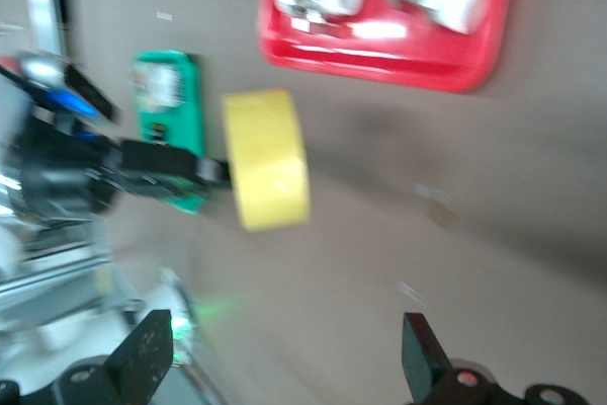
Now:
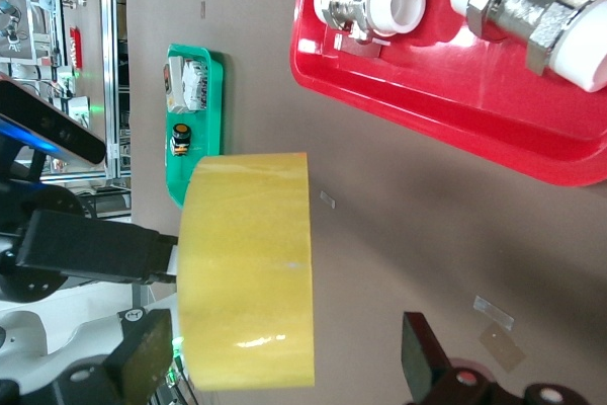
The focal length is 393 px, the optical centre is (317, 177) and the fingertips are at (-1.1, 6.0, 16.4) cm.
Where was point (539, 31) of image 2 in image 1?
[430, 2]
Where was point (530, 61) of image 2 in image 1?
[427, 19]
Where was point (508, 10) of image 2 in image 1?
out of view
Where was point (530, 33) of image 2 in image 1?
[425, 3]
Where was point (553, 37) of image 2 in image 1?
[438, 4]
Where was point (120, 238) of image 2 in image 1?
[175, 153]
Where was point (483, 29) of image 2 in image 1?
[398, 4]
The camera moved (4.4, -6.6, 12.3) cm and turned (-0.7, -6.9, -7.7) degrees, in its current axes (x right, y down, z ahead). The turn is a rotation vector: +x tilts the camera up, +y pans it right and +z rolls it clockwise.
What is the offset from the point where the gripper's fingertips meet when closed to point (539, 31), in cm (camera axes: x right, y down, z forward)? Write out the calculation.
In image 1: (430, 2)
Lens distortion: small
Corrected for the turn = (430, 2) rotated by (0.7, 6.9, 7.7) degrees = (508, 9)
Shift in x = 508 − 539 = -31 px
Pixels from centre = 508 − 317 = 191 px
Depth = (focal length × move right − pixels from centre × move ahead) / shift = (393 × 4.4 − 191 × 12.3) / (-31) = (1729.2 − 2349.3) / (-31) = -620.1 / (-31) = 20.0 cm
Right of the camera ≈ 11.5 cm
Down from the camera ≈ -7.5 cm
Offset = (right, down, depth) − fingertips = (11.5, -7.5, 20.0) − (-1.1, 6.0, 16.4) = (12.6, -13.5, 3.6) cm
Would closing now pinch that exact spot? no
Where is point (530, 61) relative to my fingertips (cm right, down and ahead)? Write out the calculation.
In image 1: (427, 19)
Lens distortion: small
Corrected for the turn = (427, 19) rotated by (0.7, 6.9, 7.7) degrees = (503, 26)
Shift in y = 26 − 61 = -35 px
Pixels from centre = 26 − 177 = -151 px
Depth = (focal length × move down − pixels from centre × move ahead) / shift = (393 × (-6.6) − (-151) × 12.3) / (-35) = (-2593.8 − (-1857.3)) / (-35) = -736.5 / (-35) = 21.0 cm
Right of the camera ≈ 11.6 cm
Down from the camera ≈ -6.3 cm
Offset = (right, down, depth) − fingertips = (11.6, -6.3, 21.0) − (-1.1, 6.0, 16.4) = (12.7, -12.3, 4.6) cm
Would closing now pinch that exact spot? no
